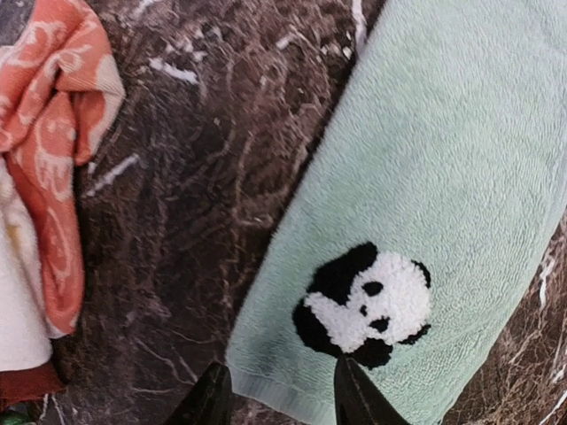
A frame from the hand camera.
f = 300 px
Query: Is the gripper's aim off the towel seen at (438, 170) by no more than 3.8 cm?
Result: no
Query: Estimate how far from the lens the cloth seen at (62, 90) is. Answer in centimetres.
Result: 14.4
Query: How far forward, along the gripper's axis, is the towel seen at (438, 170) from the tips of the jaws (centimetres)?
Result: 5.4
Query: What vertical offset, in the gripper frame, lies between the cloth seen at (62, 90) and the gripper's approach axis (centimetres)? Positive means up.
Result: 9.7
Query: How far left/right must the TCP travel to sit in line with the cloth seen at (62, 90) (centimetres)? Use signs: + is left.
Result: 13.4
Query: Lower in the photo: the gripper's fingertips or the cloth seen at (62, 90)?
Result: the gripper's fingertips
